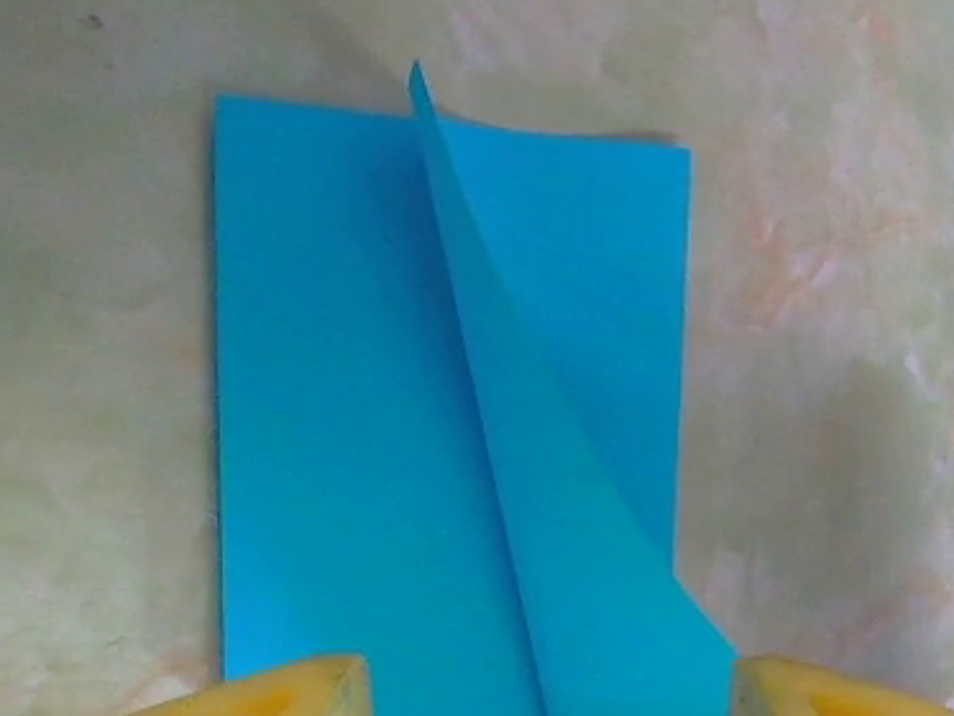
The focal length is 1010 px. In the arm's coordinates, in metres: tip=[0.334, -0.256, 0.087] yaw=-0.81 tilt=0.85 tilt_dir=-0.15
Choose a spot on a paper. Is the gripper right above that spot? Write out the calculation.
Paper: pixel (453, 295)
Going straight down, the gripper lands at: (226, 515)
Error right in the image ≈ 0.038 m
Error up in the image ≈ 0.033 m
Image right, in the arm's axes = (cos(yaw), sin(yaw)) = (cos(-0.81), sin(-0.81)) = (0.689, -0.724)
Image up, in the arm's axes = (-sin(yaw), cos(yaw)) = (0.724, 0.689)
Move = error right × image right + error up × image up = 0.038 × (0.689, -0.724) + 0.033 × (0.724, 0.689) = (0.050, -0.005) m
Target = tip + move = (0.334, -0.256) + (0.050, -0.005) = (0.384, -0.261) m
Length of the move = √(0.050² + (-0.005)²) = 0.050 m
Lined up (within 0.02 m)? 0.050 ≥ 0.02, so no
